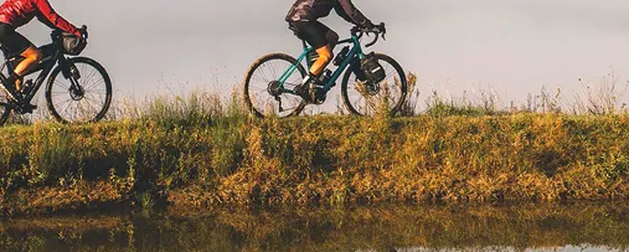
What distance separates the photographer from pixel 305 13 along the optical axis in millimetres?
14014

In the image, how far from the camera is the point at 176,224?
39.8ft

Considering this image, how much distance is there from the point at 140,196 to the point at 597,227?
17.1 feet

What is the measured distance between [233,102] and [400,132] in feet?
7.28

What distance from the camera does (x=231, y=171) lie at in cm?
1367

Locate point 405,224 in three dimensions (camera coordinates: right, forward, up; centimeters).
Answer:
(99, 1217, -107)

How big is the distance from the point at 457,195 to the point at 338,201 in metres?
1.46

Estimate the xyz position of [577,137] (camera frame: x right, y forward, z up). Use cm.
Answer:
(346, 1482, -15)

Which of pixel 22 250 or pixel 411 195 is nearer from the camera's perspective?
pixel 22 250

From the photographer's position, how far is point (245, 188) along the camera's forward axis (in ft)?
43.3

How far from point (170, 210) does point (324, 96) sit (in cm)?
298

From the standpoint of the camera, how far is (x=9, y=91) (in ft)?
45.8

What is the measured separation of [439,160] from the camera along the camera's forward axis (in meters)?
14.1

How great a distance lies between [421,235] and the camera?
11.6m

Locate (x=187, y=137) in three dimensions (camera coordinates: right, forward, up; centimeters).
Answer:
(-160, 1407, -14)

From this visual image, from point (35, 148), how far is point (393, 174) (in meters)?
4.35

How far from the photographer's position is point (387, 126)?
1462 cm

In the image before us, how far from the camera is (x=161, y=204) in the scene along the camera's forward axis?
13127 mm

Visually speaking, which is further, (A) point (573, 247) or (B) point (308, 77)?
(B) point (308, 77)

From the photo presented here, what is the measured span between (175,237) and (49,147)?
267cm
